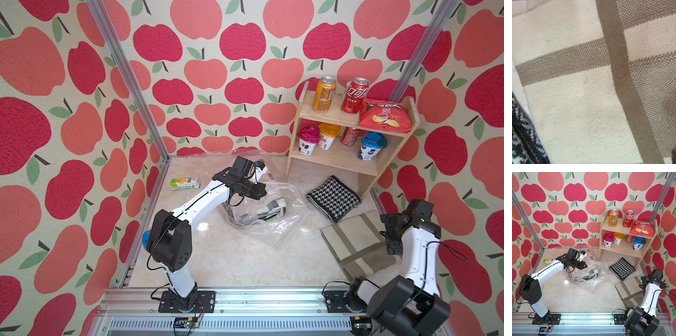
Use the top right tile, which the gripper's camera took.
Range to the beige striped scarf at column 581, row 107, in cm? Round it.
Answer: 21 cm from the camera.
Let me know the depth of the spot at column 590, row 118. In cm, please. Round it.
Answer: Depth: 22 cm.
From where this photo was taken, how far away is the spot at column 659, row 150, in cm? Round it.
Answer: The camera is 20 cm from the spot at column 659, row 150.
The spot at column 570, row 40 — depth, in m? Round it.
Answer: Approximately 0.19 m.
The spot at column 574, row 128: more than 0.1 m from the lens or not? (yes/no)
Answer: yes
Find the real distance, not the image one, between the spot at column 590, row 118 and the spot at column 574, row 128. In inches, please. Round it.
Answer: It's about 1 in.
